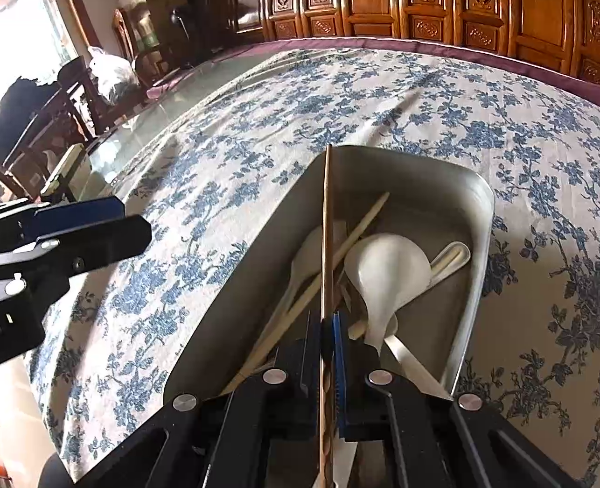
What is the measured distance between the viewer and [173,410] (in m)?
0.064

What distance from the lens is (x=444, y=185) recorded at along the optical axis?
6.79 inches

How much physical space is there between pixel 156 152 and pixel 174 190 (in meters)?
0.126

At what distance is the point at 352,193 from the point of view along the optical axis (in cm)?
21.8

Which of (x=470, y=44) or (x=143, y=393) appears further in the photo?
(x=470, y=44)

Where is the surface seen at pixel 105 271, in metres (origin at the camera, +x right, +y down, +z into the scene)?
(-0.217, 0.028, 0.266)

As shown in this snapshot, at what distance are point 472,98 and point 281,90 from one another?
299mm

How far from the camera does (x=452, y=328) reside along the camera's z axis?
15.2 centimetres

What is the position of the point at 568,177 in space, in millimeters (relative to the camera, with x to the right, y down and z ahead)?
(274, -72, 193)

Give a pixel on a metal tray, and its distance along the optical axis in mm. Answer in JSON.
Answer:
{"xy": [482, 195], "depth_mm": 150}

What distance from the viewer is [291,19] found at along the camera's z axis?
1.110 metres

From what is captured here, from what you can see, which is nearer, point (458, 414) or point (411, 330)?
point (458, 414)

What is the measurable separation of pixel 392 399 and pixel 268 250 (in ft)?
0.396

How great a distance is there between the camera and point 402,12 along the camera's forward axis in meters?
0.823

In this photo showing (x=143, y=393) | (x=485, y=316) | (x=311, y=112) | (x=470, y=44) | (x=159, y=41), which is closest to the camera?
(x=485, y=316)

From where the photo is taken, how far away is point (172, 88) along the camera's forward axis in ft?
2.200

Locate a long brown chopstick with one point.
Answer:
[326,214]

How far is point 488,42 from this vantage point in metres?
0.705

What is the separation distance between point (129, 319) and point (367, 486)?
0.227 m
